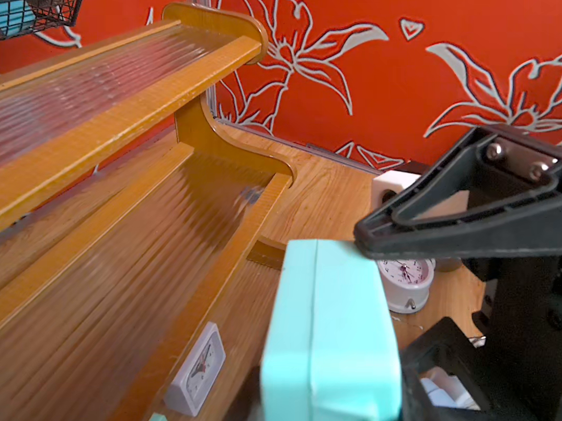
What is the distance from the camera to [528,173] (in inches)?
4.99

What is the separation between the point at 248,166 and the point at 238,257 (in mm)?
135

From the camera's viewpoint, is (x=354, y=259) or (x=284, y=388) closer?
(x=284, y=388)

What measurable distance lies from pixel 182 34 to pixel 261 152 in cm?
14.1

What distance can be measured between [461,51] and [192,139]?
1.613 ft

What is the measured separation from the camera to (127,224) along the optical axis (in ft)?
1.16

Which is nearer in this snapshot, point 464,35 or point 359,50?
point 464,35

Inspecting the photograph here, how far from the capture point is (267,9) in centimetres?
70.7

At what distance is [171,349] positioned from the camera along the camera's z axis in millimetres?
261

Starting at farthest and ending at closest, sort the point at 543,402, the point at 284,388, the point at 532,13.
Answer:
the point at 532,13 > the point at 543,402 > the point at 284,388

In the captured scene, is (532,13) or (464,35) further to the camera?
(464,35)

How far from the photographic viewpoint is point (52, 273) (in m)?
0.30

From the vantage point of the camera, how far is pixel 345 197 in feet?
2.10

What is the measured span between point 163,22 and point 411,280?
0.40m

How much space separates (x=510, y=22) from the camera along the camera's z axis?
0.52 m

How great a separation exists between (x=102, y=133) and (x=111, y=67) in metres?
0.09

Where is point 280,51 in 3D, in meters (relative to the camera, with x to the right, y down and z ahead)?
(0.003, -0.324, 0.746)

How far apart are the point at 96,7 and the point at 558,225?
0.68 m

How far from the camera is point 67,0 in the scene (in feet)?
1.22

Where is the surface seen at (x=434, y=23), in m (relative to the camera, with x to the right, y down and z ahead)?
(0.275, -0.314, 0.578)

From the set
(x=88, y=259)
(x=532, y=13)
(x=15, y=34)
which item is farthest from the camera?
(x=532, y=13)

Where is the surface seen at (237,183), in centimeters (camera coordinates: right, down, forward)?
(-4.6, -3.1, 40.8)

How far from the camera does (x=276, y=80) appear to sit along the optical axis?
78.8 centimetres
